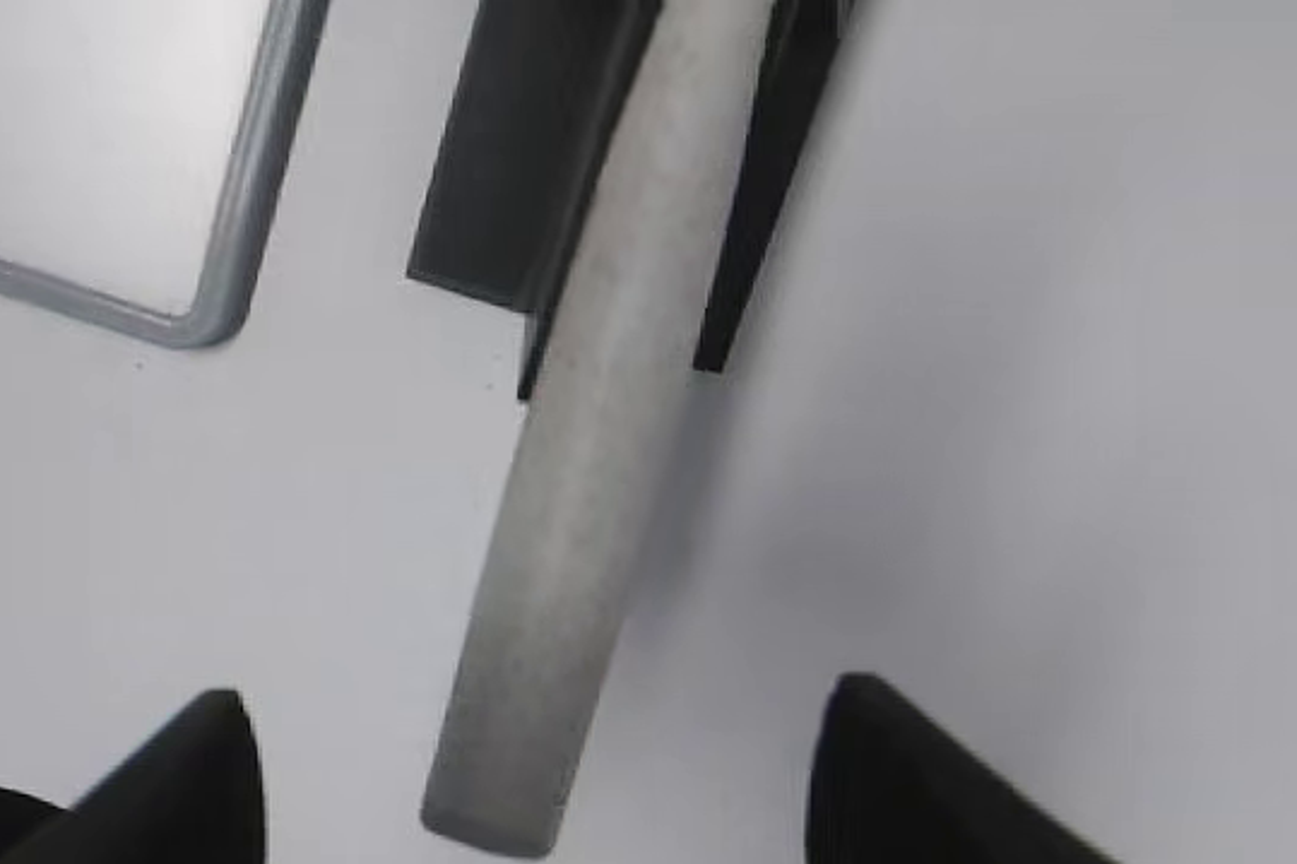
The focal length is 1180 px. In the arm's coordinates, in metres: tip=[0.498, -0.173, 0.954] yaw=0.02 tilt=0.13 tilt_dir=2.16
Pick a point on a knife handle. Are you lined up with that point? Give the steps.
Knife handle: at (588, 460)
Going straight down, the gripper lands at: (554, 676)
Gap right in the picture ~ 0.004 m
Gap up in the picture ~ 0.026 m
Picture right, in the arm's axes = (cos(yaw), sin(yaw)) = (cos(0.02), sin(0.02)) = (1.000, 0.020)
Picture up, in the arm's axes = (-sin(yaw), cos(yaw)) = (-0.020, 1.000)
Move = gap right * picture right + gap up * picture up = 0.004 * (1.000, 0.020) + 0.026 * (-0.020, 1.000) = (0.003, 0.026) m
Target = tip + move = (0.498, -0.173) + (0.003, 0.026) = (0.501, -0.147) m
Length of the move = sqrt(0.003**2 + 0.026**2) = 0.026 m
Lined up (within 0.02 m)? 0.026 >= 0.02, so no
